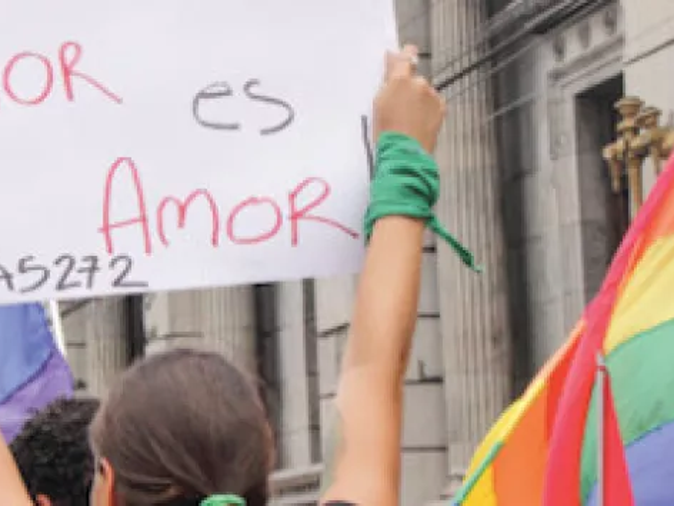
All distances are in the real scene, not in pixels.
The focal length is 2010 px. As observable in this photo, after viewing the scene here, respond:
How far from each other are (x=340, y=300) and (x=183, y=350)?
12643mm

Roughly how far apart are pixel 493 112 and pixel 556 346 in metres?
1.69

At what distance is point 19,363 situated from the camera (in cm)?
616

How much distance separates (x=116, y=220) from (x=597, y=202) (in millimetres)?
9473

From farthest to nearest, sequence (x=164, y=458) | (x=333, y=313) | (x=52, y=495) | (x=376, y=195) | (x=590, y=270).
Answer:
(x=333, y=313) > (x=590, y=270) > (x=52, y=495) > (x=376, y=195) > (x=164, y=458)

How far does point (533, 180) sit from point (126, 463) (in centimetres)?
1101

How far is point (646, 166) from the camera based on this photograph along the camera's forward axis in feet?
30.1

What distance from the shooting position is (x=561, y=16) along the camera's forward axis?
42.5 feet

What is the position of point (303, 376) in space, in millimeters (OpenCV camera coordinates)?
(-308, 1134, 18419)

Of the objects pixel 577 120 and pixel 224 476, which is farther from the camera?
pixel 577 120

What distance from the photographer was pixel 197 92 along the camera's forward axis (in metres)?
3.56

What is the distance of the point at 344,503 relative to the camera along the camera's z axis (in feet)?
8.66

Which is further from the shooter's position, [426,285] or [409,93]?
[426,285]

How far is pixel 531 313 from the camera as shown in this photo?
13.6 meters

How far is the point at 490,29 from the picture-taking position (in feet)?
45.2

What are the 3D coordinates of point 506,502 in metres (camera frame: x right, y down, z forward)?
(0.48, 0.71, 5.75)

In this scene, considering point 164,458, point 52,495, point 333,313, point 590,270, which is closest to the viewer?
point 164,458

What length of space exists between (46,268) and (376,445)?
0.93 meters

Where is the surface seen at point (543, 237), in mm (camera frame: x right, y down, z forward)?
(1364, -99, 13306)

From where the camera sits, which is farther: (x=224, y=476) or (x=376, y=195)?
(x=376, y=195)

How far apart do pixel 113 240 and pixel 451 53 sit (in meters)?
10.7

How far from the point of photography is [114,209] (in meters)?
3.46

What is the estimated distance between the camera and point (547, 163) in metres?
13.2
